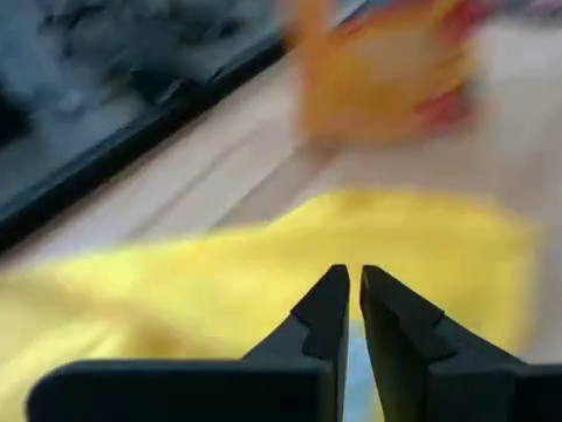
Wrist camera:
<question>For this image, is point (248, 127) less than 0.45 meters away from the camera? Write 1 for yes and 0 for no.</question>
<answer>1</answer>
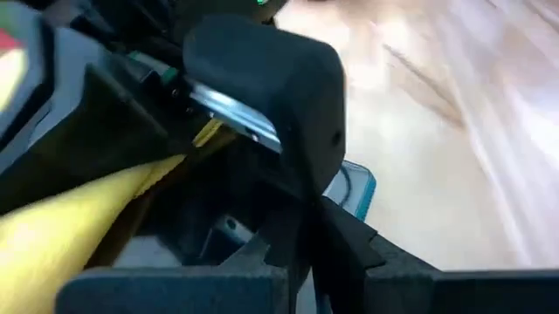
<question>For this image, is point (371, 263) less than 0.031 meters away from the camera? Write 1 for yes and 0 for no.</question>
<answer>0</answer>
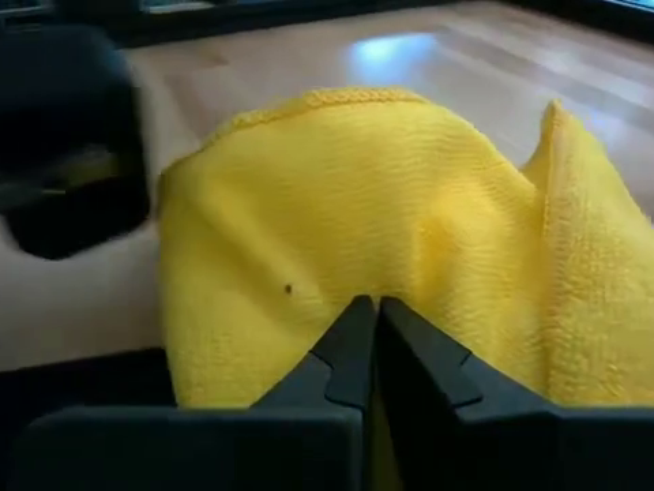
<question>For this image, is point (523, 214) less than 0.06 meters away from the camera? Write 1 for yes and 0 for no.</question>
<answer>0</answer>
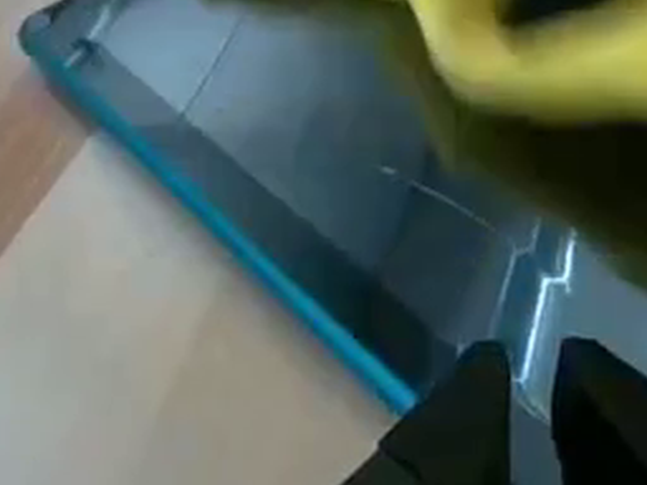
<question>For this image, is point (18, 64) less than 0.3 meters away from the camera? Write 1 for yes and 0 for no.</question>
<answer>1</answer>
